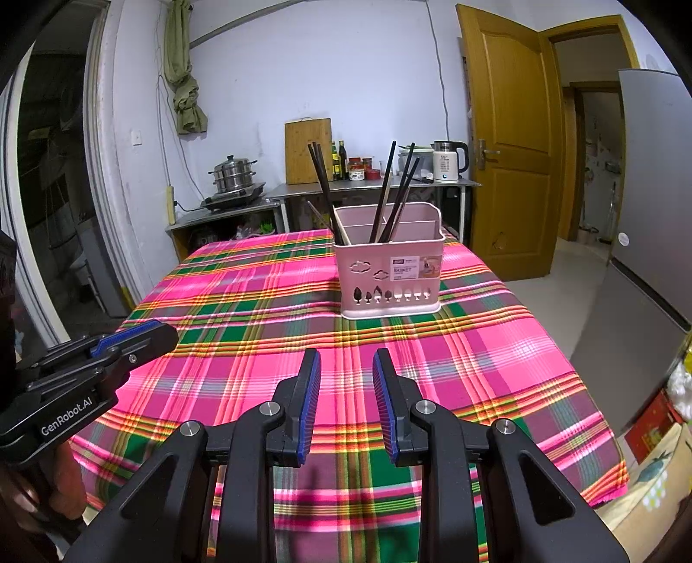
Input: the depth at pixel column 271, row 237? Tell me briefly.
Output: The camera sees pixel column 271, row 237 at a depth of 0.76 m.
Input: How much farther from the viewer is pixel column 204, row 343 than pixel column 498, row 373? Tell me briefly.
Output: The depth of pixel column 204, row 343 exceeds that of pixel column 498, row 373 by 0.10 m.
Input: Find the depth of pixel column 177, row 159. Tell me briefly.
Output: Seen from the camera, pixel column 177, row 159 lies at a depth of 1.34 m.
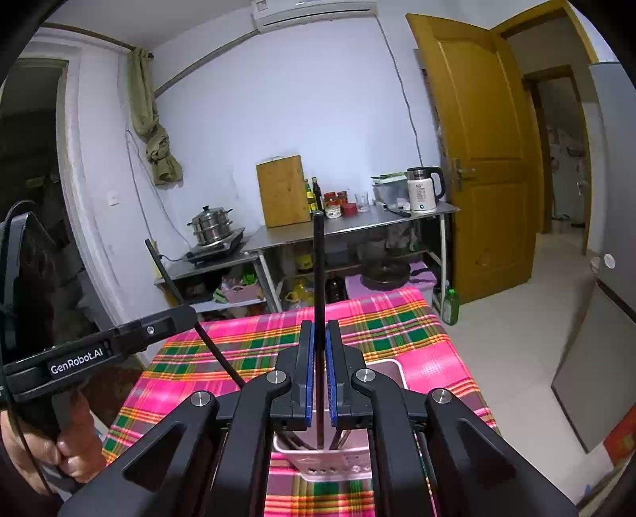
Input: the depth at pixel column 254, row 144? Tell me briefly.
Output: The camera sees pixel column 254, row 144 at a depth of 1.47 m.
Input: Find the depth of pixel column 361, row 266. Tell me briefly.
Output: Seen from the camera, pixel column 361, row 266 lies at a depth of 1.57 m.
